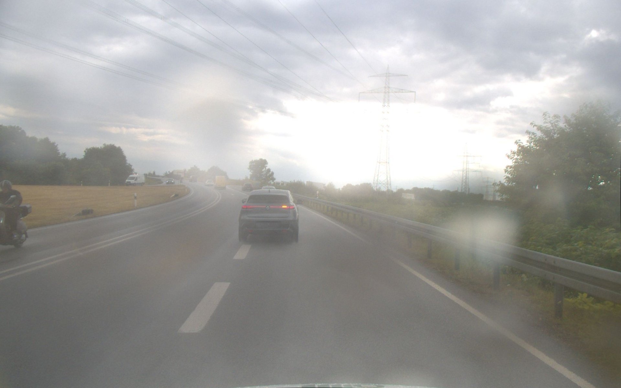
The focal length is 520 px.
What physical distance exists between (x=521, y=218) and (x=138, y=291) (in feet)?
42.3

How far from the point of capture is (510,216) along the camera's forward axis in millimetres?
17843

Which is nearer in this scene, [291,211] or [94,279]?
[94,279]

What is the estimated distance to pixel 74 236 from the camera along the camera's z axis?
16.7m

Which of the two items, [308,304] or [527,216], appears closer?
[308,304]

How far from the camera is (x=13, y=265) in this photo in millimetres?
10395

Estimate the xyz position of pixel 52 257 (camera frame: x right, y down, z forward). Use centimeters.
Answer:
(-595, 144, 1182)

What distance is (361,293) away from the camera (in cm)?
791

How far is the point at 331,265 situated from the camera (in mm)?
10817

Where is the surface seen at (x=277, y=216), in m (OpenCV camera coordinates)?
(-1.03, 0.65, 14.07)

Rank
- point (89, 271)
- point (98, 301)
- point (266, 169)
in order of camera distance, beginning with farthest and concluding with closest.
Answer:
point (266, 169)
point (89, 271)
point (98, 301)

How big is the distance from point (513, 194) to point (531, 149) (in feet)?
4.84

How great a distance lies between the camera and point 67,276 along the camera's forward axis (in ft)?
30.9

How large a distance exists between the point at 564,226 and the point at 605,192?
1.70 m

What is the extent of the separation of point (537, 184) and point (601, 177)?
2.07 m

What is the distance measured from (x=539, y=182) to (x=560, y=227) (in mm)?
2819

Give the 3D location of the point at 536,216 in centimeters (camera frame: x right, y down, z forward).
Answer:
(641, 70, 1515)

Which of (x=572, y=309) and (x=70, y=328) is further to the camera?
(x=572, y=309)

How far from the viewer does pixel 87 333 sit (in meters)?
5.68

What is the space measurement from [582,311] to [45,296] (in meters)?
7.62

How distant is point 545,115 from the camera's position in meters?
16.3

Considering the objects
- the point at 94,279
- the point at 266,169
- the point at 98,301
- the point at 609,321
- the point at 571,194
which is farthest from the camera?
the point at 571,194

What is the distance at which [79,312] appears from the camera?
6638 millimetres
